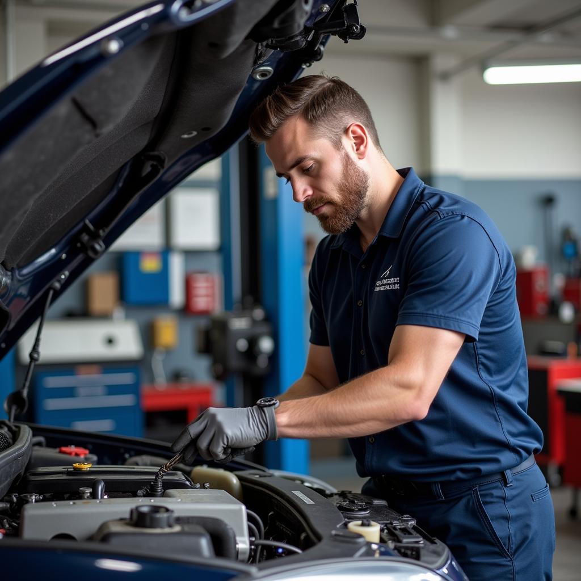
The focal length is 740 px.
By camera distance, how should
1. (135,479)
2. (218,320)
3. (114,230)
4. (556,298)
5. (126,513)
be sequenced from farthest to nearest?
1. (556,298)
2. (218,320)
3. (114,230)
4. (135,479)
5. (126,513)

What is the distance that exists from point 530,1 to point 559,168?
201 centimetres

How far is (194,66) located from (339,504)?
29.3 inches

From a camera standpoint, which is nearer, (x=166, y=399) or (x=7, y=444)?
(x=7, y=444)

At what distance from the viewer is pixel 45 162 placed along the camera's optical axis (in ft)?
3.08

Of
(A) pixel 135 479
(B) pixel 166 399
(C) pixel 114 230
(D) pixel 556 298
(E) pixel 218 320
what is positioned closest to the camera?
(A) pixel 135 479

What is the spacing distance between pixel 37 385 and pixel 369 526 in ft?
13.1

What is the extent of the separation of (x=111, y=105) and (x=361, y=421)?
0.62 metres

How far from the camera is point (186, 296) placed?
18.6 feet

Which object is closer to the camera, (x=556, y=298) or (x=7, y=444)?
(x=7, y=444)

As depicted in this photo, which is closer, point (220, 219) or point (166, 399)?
point (220, 219)

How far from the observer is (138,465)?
1461mm

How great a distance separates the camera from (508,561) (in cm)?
130

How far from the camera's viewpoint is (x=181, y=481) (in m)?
1.25

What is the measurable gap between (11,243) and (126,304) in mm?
4245

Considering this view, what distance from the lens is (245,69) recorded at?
1288mm

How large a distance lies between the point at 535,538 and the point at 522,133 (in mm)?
5998

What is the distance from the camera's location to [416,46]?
6051mm

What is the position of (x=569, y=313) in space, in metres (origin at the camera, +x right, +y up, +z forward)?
(2.08, -0.17, 5.55)

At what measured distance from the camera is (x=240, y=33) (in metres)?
1.03

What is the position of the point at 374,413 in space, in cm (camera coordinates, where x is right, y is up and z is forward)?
(13, -20, 120)

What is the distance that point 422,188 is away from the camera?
4.91 feet

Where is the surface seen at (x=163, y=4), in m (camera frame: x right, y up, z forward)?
(-0.15, 0.34, 0.89)
